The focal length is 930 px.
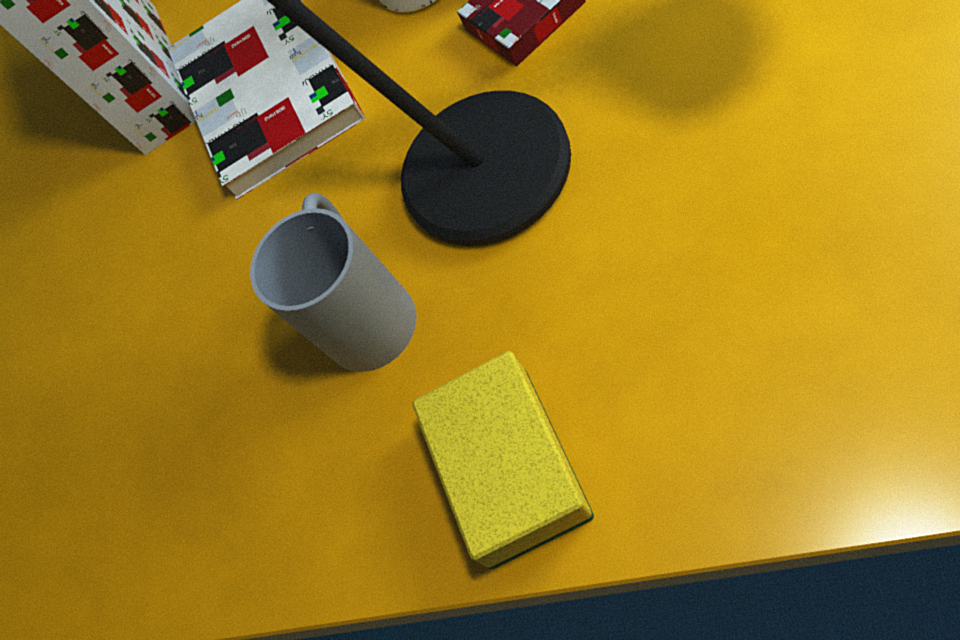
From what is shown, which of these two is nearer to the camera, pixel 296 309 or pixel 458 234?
pixel 296 309

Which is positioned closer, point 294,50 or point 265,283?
point 265,283

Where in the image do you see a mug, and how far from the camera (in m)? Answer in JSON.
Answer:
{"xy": [352, 307], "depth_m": 0.584}

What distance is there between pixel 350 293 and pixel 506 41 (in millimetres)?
256

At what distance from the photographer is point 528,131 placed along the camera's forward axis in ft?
2.205

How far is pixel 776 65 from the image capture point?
2.129 ft

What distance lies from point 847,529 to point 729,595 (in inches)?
36.29

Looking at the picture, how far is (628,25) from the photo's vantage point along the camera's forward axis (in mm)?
706

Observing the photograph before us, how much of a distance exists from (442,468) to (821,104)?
0.349 meters

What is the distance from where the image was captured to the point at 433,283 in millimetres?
666

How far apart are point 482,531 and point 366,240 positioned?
0.849 ft

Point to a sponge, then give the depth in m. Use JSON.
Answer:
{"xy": [500, 462], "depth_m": 0.554}

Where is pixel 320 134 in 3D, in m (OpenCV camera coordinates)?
(-0.128, -0.149, 0.749)

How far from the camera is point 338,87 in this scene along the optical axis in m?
0.748

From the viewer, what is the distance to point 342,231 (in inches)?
23.88

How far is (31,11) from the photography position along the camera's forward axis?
0.678 meters

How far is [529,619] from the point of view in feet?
4.751

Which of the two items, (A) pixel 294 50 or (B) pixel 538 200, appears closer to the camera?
(B) pixel 538 200

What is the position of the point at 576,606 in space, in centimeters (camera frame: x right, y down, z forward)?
(14.9, 44.1, 143.3)
